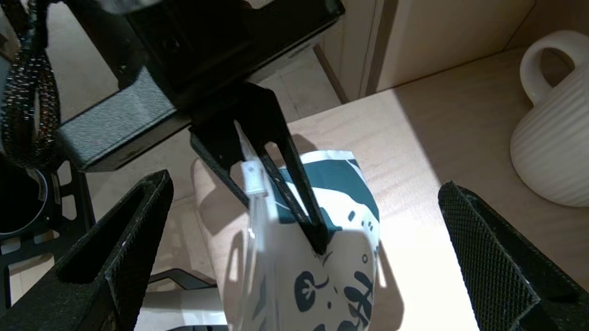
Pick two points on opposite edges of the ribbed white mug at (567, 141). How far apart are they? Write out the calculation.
True size ≈ 12.4 cm
Edges: (567, 31), (567, 205)
Size in the image = 205 - 31 = 174 px
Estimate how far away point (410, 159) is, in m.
0.303
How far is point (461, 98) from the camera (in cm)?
31.5
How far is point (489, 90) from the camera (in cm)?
31.4
